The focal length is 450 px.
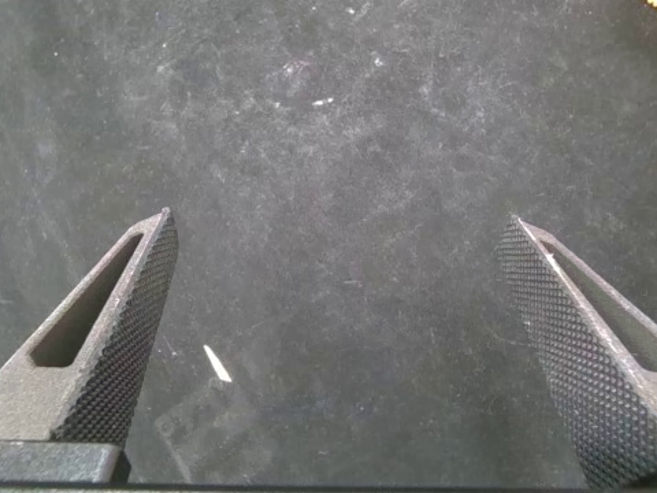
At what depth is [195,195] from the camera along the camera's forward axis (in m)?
0.242

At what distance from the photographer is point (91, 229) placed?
25.0 cm

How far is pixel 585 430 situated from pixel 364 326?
0.402 ft

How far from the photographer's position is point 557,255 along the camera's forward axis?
10.8cm

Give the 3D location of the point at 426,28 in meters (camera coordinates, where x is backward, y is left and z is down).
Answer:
(-0.237, -0.051, -0.115)

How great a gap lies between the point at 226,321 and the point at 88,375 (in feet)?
0.490

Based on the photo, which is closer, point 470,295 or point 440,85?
point 470,295

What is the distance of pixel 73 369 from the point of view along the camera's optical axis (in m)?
0.074

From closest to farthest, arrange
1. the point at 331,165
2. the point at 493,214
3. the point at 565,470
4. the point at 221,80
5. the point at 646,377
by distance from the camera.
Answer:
the point at 646,377
the point at 565,470
the point at 493,214
the point at 331,165
the point at 221,80

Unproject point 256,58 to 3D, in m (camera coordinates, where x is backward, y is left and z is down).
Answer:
(-0.254, 0.042, -0.108)

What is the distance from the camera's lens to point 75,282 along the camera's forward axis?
0.243 m

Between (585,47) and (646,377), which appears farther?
(585,47)

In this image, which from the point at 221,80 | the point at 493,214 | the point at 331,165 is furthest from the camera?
the point at 221,80

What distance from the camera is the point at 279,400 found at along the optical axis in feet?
0.681

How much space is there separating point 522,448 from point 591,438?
0.110 m

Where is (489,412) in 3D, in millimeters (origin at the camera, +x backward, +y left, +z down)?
(-190, -68, 70)

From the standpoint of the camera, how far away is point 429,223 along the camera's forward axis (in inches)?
8.40

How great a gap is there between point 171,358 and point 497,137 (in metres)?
0.194

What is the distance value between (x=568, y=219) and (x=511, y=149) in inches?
1.61

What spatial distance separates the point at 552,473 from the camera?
17.9 cm

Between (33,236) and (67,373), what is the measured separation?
0.229m

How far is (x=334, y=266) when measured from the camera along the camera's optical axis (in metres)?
0.217
